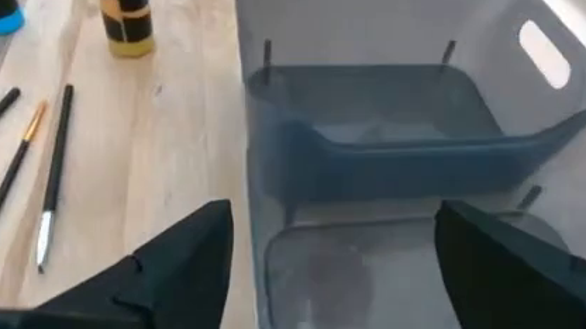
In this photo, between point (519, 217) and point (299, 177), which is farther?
point (519, 217)

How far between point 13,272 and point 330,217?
16.7cm

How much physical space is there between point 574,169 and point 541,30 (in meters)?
0.09

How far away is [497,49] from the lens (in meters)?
0.33

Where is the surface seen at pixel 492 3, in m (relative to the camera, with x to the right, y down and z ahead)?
(0.142, -0.115, 0.315)

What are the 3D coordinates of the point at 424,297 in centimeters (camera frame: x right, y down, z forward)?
(6.9, 7.0, 24.3)

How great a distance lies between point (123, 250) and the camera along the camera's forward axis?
24.1cm

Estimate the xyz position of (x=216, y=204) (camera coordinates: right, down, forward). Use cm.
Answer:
(-1.7, 0.9, 10.3)

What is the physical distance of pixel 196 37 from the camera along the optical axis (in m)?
0.36

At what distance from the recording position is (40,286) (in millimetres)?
226

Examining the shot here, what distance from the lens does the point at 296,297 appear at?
23.5cm

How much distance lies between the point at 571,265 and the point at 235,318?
181 millimetres

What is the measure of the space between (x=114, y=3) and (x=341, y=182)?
0.19 metres

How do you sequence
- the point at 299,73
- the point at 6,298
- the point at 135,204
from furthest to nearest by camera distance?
the point at 299,73 → the point at 135,204 → the point at 6,298

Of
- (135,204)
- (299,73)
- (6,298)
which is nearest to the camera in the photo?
(6,298)

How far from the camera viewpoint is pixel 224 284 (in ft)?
0.32

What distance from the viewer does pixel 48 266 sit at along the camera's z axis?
0.23 m

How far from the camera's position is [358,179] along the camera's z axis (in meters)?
0.24

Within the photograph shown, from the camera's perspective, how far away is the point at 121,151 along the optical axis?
281 mm

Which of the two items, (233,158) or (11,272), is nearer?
(11,272)

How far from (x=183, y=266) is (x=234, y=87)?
26.4 centimetres

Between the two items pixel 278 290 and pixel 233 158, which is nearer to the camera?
pixel 278 290

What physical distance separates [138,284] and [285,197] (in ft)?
0.64
